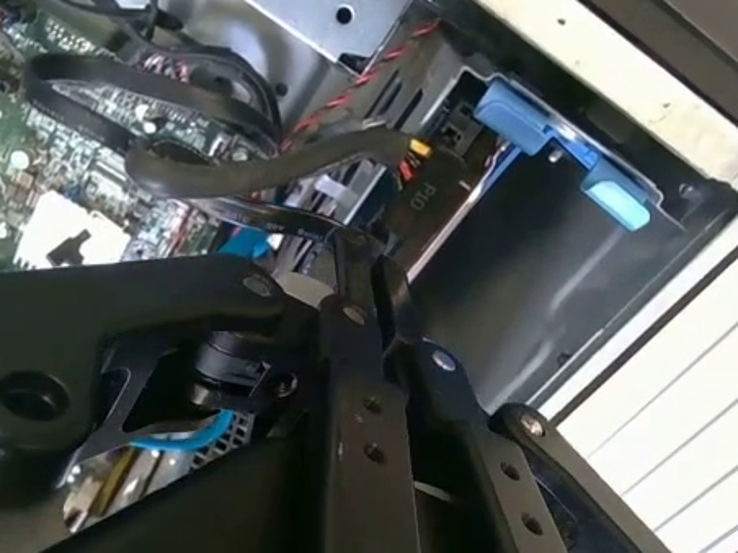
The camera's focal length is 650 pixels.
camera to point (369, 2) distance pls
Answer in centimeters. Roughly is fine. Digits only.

19

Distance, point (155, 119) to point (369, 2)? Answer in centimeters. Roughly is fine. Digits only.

13

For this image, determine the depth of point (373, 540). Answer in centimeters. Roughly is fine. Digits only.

7

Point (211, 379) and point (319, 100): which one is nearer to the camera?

point (211, 379)

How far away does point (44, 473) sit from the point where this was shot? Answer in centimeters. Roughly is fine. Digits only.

7

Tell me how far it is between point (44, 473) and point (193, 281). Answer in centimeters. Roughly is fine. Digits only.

4

